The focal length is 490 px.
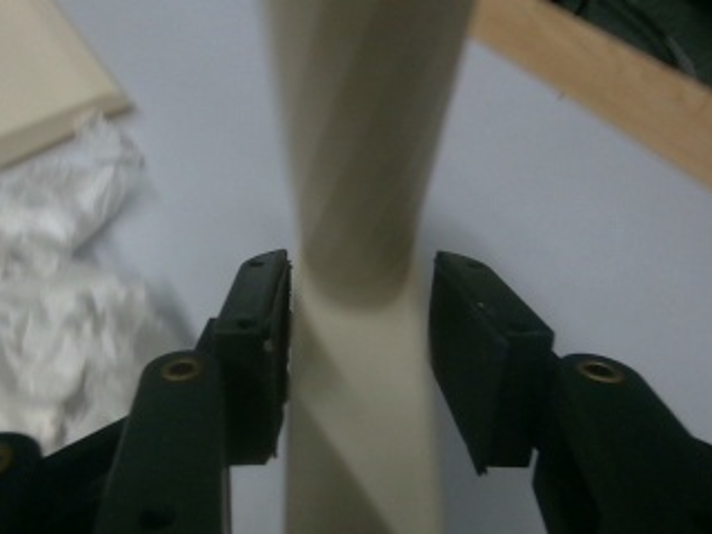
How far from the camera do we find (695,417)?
0.590ft

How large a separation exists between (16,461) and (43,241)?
18.3 cm

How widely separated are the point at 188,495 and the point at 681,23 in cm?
178.9

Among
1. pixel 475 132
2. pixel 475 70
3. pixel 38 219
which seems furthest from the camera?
pixel 475 70

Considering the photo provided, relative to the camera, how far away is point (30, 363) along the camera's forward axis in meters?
0.17

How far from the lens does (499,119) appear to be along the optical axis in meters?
0.26

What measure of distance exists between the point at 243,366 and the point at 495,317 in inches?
1.56

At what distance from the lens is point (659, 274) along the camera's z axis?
211mm

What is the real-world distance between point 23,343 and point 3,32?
21.6 cm

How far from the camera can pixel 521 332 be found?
7.3 centimetres

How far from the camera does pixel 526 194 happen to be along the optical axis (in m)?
0.23

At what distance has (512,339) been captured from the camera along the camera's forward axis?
72 millimetres

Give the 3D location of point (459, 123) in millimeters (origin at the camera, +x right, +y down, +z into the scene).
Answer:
(52, -73, 251)

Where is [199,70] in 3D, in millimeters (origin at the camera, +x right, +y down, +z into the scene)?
(-88, -111, 265)

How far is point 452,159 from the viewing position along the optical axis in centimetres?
23.8

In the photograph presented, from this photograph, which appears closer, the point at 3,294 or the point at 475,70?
the point at 3,294

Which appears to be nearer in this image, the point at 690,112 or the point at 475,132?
the point at 475,132

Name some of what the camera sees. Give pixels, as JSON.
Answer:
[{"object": "brush handle", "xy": [366, 167]}]
